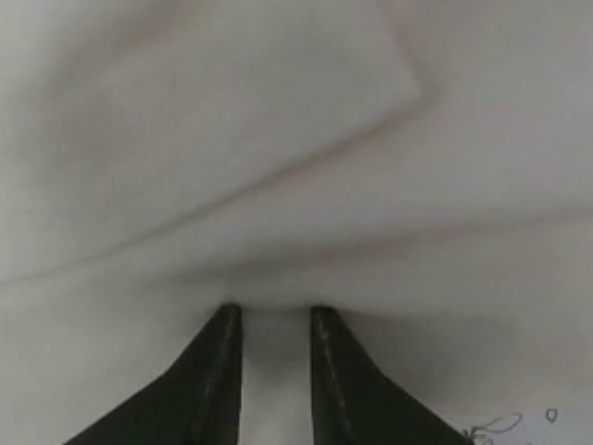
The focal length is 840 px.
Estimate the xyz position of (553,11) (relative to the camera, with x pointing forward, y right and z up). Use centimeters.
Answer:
(12.0, 3.7, 3.0)

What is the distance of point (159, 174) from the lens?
0.436 ft

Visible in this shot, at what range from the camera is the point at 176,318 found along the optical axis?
148 mm

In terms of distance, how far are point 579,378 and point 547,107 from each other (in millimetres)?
55

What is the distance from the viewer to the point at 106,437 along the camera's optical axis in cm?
8.7

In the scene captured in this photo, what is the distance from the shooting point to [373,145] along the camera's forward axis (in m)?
0.129

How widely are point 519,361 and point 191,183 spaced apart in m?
0.067

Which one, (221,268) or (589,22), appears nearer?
(589,22)

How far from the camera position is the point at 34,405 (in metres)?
0.157

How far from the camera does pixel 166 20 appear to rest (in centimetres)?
12.3

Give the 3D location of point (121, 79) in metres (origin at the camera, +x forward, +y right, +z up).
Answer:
(0.128, -0.027, 0.022)

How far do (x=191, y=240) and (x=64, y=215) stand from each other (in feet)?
0.070

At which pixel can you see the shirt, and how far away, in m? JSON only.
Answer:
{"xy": [28, 15], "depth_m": 0.121}

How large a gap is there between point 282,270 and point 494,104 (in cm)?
4.4

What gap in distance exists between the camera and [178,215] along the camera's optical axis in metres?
0.136

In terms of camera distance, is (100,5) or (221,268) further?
(221,268)

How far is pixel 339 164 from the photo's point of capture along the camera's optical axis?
131mm
